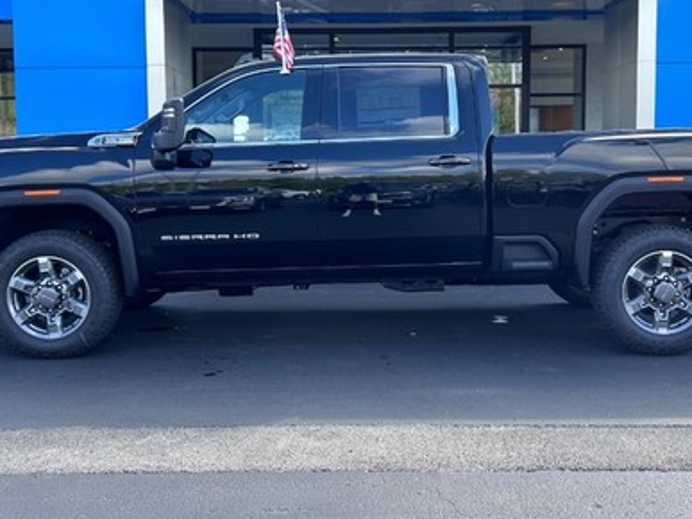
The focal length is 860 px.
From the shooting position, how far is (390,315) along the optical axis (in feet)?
25.9

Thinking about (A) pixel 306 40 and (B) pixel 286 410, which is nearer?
(B) pixel 286 410

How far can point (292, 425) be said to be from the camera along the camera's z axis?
4.98 m

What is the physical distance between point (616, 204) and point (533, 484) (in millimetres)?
2808

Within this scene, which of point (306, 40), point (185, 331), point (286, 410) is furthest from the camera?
point (306, 40)

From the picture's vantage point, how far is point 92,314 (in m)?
6.19

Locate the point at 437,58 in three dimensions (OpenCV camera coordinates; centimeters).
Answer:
(68, -149, 629)

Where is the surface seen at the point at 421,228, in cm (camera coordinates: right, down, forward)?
(53, -22, 609)

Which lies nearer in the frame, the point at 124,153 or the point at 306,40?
the point at 124,153

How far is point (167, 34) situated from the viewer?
12.9 meters

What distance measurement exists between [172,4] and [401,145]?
8494 mm

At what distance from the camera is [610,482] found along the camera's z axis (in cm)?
413

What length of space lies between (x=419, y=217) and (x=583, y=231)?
1.16m

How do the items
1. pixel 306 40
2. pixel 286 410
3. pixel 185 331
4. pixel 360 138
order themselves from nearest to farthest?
1. pixel 286 410
2. pixel 360 138
3. pixel 185 331
4. pixel 306 40

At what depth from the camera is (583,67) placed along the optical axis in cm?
1677

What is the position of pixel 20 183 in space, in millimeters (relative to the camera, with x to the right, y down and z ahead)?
(-2264, -531, 5993)

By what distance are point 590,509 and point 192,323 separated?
14.9 ft

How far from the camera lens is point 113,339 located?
277 inches

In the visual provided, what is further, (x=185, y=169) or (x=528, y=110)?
(x=528, y=110)

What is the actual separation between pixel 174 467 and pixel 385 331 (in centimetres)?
311

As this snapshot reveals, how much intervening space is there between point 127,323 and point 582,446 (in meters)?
4.43

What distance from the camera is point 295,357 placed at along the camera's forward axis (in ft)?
21.1

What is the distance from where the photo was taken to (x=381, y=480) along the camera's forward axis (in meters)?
4.20
